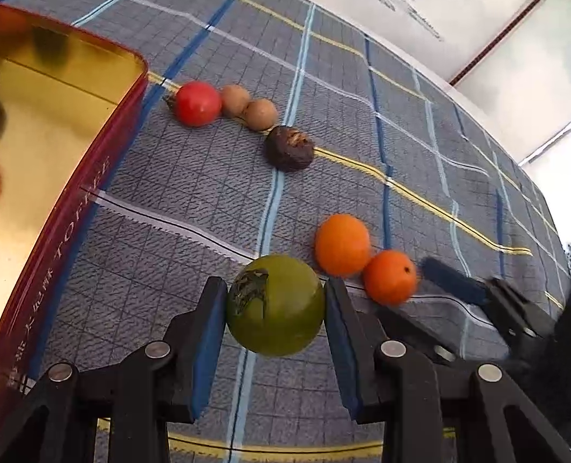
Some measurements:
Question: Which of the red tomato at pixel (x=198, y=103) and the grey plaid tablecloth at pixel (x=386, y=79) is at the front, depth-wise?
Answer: The red tomato

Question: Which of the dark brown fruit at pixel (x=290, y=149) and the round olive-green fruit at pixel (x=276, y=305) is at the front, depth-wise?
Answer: The round olive-green fruit

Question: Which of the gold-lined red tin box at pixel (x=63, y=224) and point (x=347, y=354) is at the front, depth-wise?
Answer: Point (x=347, y=354)

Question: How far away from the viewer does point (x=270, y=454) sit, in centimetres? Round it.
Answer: 15 cm

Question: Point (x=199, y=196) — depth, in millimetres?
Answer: 197 mm

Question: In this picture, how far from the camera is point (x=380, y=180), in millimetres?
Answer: 293 mm

